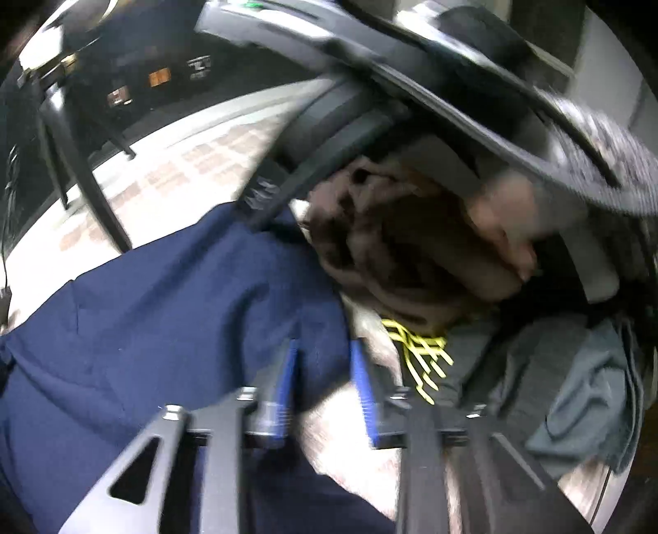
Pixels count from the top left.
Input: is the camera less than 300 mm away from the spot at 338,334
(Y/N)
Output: Y
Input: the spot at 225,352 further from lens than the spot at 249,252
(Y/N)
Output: N
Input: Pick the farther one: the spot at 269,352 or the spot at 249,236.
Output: spot at 249,236
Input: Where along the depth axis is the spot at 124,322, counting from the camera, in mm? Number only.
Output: 115
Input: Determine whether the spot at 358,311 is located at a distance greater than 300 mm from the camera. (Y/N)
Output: N
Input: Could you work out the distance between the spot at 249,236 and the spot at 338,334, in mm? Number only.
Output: 82
